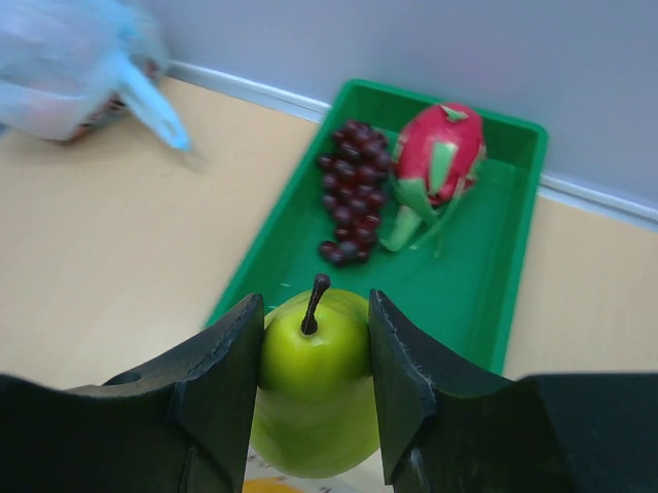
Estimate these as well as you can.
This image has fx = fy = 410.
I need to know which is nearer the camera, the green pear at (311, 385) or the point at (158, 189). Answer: green pear at (311, 385)
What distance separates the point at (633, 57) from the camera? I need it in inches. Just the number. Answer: 14.1
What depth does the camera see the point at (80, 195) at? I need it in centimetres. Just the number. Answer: 50.4
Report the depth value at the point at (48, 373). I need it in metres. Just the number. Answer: 0.391
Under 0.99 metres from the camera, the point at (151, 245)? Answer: yes
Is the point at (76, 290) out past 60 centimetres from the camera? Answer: no
